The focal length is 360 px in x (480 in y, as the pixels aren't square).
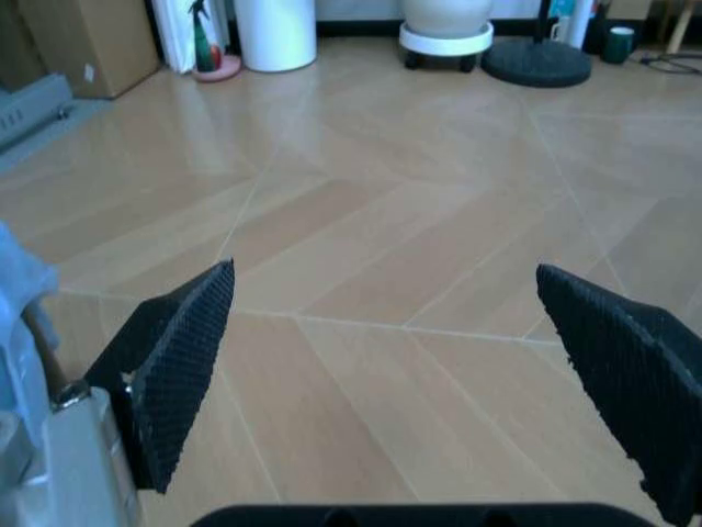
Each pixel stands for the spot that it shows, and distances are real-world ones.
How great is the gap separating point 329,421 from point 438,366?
18.1 centimetres

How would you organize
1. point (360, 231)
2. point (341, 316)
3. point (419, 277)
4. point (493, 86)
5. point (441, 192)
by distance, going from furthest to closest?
1. point (493, 86)
2. point (441, 192)
3. point (360, 231)
4. point (419, 277)
5. point (341, 316)

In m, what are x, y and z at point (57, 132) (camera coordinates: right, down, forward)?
(-1.012, -0.350, 1.232)

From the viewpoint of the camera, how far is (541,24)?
4.598 feet

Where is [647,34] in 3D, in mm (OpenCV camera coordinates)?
(1364, -788, 1605)

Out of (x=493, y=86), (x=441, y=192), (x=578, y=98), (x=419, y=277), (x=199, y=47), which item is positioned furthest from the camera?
(x=199, y=47)

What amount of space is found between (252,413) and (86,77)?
1429 mm

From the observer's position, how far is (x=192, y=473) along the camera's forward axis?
1.527 feet

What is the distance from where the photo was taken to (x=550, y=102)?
1222 millimetres

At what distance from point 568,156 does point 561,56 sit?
636 mm

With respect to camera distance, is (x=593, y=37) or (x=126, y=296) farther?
(x=593, y=37)

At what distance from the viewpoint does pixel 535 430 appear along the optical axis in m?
0.485

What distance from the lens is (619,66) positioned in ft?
4.708

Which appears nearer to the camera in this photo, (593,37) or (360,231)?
(360,231)

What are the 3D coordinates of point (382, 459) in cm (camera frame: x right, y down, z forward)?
(4.6, 19.0, 46.9)

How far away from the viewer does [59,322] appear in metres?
0.647

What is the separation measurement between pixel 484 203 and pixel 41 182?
120.6 centimetres

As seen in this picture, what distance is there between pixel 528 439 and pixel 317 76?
1347 mm

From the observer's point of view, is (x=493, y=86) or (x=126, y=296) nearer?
(x=126, y=296)

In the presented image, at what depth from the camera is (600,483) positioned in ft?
1.443

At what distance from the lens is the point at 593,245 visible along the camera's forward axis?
0.730m

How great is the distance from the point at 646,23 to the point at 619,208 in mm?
1302

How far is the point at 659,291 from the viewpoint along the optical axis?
0.643 meters
